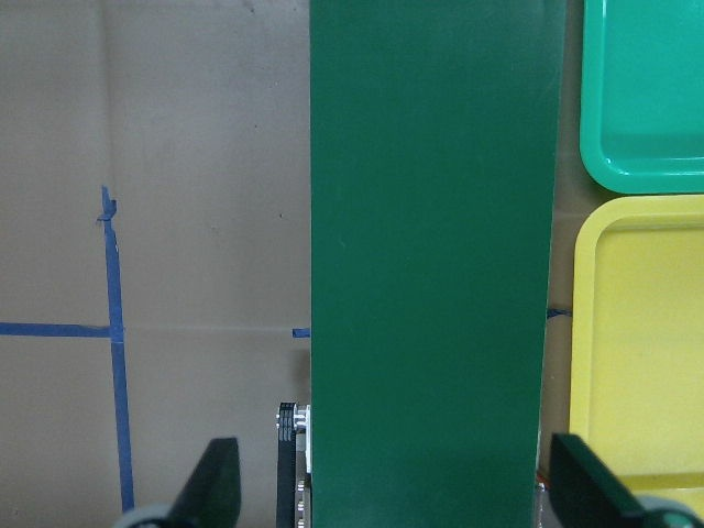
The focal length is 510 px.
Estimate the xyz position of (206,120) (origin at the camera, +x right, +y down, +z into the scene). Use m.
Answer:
(-0.112, -0.103, 0.372)

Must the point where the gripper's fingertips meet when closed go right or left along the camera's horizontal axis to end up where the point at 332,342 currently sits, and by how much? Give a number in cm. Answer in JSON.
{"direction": "left", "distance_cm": 2.7}

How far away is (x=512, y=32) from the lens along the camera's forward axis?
0.294 m

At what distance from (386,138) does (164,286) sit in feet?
0.689

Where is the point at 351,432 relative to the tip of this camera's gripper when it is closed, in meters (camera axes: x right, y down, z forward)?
(-0.016, 0.052, 0.171)

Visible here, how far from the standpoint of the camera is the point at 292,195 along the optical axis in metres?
0.379

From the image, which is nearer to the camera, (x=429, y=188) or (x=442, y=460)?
(x=429, y=188)

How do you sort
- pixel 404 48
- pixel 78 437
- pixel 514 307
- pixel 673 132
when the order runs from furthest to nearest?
pixel 78 437, pixel 673 132, pixel 514 307, pixel 404 48

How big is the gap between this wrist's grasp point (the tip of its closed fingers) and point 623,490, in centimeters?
6.7

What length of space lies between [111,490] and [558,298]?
391 millimetres

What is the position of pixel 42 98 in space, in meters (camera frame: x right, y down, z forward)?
(-0.233, -0.119, 0.372)

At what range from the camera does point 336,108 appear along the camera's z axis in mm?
300

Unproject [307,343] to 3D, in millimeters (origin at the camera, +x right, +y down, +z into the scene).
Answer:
(-40, 65, 397)

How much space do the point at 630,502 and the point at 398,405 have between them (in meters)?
0.224

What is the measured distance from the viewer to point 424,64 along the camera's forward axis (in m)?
0.297

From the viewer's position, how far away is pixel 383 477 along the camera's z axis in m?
0.335

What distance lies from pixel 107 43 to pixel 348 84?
0.195 m

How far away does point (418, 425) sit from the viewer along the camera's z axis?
33.0 cm

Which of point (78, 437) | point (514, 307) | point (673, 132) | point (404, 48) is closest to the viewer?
point (404, 48)

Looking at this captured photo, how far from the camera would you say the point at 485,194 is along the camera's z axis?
30.8 cm

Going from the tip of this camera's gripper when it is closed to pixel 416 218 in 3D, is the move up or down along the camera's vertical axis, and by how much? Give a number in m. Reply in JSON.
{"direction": "up", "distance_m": 0.086}

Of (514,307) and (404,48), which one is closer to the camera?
(404,48)

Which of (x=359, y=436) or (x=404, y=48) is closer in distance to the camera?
(x=404, y=48)

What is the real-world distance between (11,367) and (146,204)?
17.5 centimetres

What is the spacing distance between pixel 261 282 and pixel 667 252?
0.307 meters

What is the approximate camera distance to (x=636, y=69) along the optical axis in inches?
14.25

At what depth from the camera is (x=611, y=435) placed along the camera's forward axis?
40.1 cm
